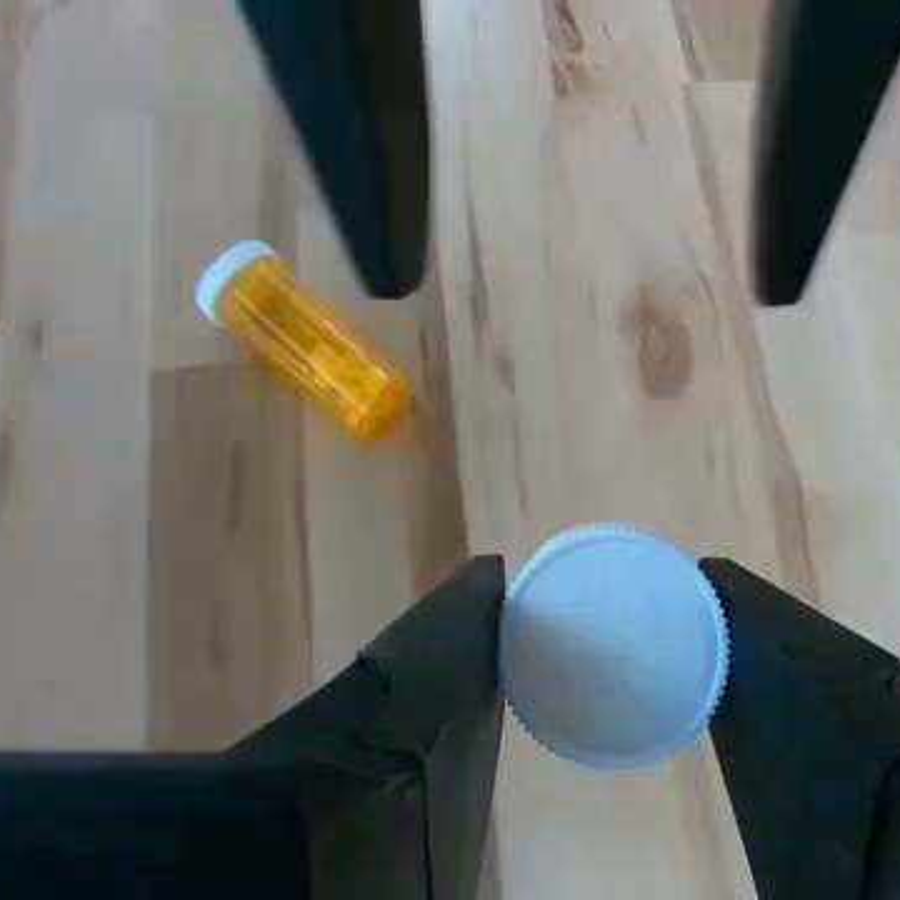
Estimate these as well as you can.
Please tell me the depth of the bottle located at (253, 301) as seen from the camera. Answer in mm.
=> 222 mm.
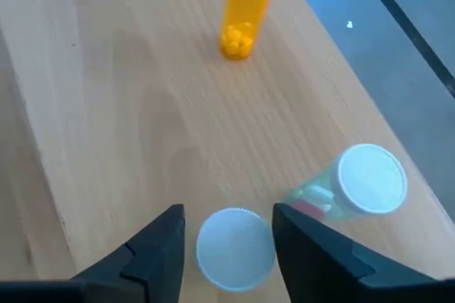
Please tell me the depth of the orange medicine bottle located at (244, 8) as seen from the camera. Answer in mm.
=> 167 mm.
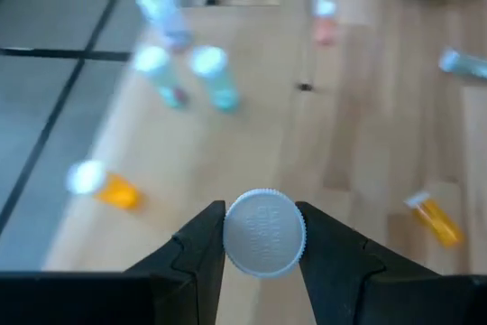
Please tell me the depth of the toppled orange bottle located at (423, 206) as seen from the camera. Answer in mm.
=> 330 mm.
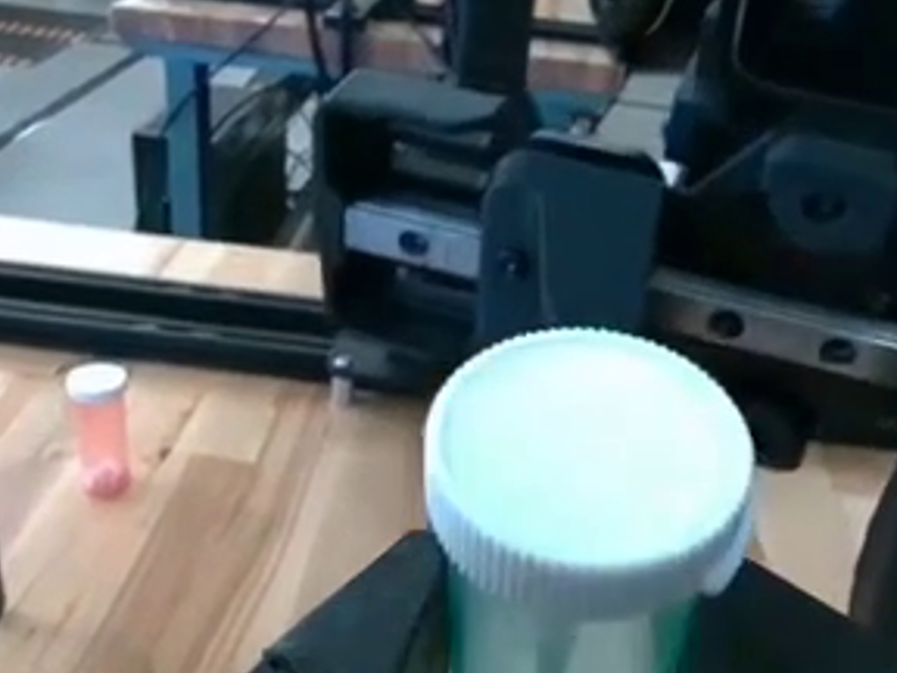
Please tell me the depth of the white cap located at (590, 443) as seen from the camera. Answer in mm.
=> 89 mm.
